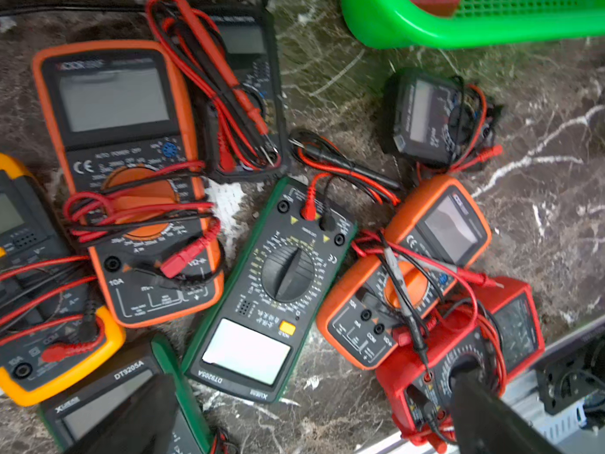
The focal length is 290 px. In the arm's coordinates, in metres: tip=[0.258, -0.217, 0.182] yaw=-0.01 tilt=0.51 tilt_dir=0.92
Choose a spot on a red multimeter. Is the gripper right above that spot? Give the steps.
Red multimeter: at (457, 340)
Where the gripper would land: (254, 281)
Error right in the image ~ 0.174 m
Error up in the image ~ -0.056 m
Image right, in the arm's axes = (cos(yaw), sin(yaw)) = (cos(-0.01), sin(-0.01)) = (1.000, -0.010)
Image up, in the arm's axes = (-sin(yaw), cos(yaw)) = (0.010, 1.000)
Move = error right * image right + error up * image up = 0.174 * (1.000, -0.010) + (-0.056) * (0.010, 1.000) = (0.173, -0.058) m
Goal = tip + move = (0.258, -0.217) + (0.173, -0.058) = (0.431, -0.275) m
Length of the move = sqrt(0.173**2 + (-0.058)**2) = 0.182 m
Lined up (within 0.02 m)? 0.182 >= 0.02, so no
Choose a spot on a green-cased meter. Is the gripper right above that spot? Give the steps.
Green-cased meter: at (248, 342)
Where the gripper would land: (254, 281)
Error right in the image ~ -0.005 m
Error up in the image ~ -0.046 m
Image right, in the arm's axes = (cos(yaw), sin(yaw)) = (cos(-0.01), sin(-0.01)) = (1.000, -0.010)
Image up, in the arm's axes = (-sin(yaw), cos(yaw)) = (0.010, 1.000)
Move = error right * image right + error up * image up = -0.005 * (1.000, -0.010) + (-0.046) * (0.010, 1.000) = (-0.005, -0.046) m
Goal = tip + move = (0.258, -0.217) + (-0.005, -0.046) = (0.253, -0.263) m
Length of the move = sqrt((-0.005)**2 + (-0.046)**2) = 0.046 m
Lined up (within 0.02 m)? 0.046 >= 0.02, so no
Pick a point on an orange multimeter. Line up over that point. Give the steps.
Orange multimeter: at (111, 87)
Where the gripper would land: (254, 281)
Error right in the image ~ -0.086 m
Error up in the image ~ 0.125 m
Image right, in the arm's axes = (cos(yaw), sin(yaw)) = (cos(-0.01), sin(-0.01)) = (1.000, -0.010)
Image up, in the arm's axes = (-sin(yaw), cos(yaw)) = (0.010, 1.000)
Move = error right * image right + error up * image up = -0.086 * (1.000, -0.010) + 0.125 * (0.010, 1.000) = (-0.085, 0.126) m
Goal = tip + move = (0.258, -0.217) + (-0.085, 0.126) = (0.173, -0.091) m
Length of the move = sqrt((-0.085)**2 + 0.126**2) = 0.152 m
Lined up before moving (within 0.02 m)? 0.152 >= 0.02, so no
